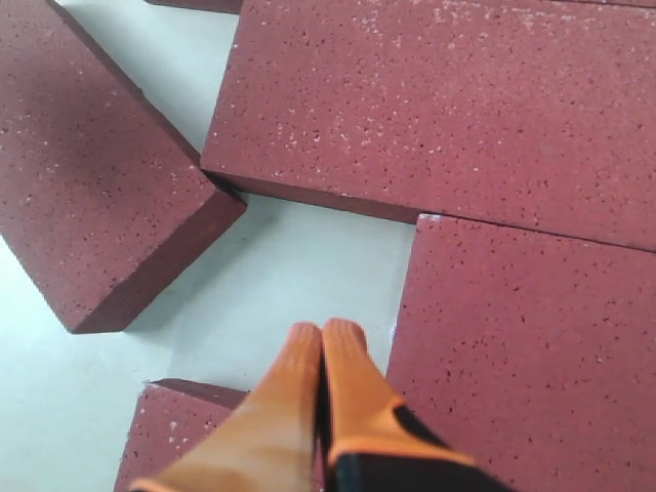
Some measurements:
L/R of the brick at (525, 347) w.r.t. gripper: right
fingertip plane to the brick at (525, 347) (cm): 9.6
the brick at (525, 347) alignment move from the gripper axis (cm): 9.3 right, 6.3 down
